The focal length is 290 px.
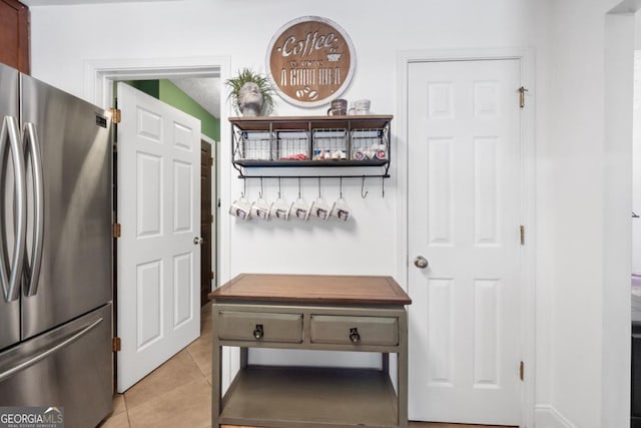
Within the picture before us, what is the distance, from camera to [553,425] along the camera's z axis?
1590mm

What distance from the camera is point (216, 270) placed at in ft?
12.3

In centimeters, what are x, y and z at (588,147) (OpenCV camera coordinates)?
(132, -33, 142)

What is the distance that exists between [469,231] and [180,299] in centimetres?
226

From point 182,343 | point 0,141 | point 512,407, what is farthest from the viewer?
point 182,343

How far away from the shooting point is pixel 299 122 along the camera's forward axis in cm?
158

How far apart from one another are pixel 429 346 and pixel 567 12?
1968mm

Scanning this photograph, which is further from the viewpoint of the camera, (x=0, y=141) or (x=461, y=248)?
(x=461, y=248)

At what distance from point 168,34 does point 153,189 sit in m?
1.03

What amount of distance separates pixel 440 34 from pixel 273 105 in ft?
3.45

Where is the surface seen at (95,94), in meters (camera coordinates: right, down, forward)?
(-1.41, -0.75, 1.81)

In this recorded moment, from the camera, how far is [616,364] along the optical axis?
133 cm

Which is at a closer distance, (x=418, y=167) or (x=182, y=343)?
(x=418, y=167)

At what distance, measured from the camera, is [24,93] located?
118cm

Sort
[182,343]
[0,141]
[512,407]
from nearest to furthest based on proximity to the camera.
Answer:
[0,141]
[512,407]
[182,343]

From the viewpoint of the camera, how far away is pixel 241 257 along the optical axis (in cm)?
176

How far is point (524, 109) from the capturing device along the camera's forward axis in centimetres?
163

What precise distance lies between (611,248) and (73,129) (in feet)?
8.58

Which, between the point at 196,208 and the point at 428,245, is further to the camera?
the point at 196,208

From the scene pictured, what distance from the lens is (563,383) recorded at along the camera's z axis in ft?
5.12

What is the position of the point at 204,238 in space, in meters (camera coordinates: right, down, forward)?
(-1.41, 0.29, 3.52)

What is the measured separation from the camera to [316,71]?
171 cm

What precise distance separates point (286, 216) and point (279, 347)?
693 millimetres
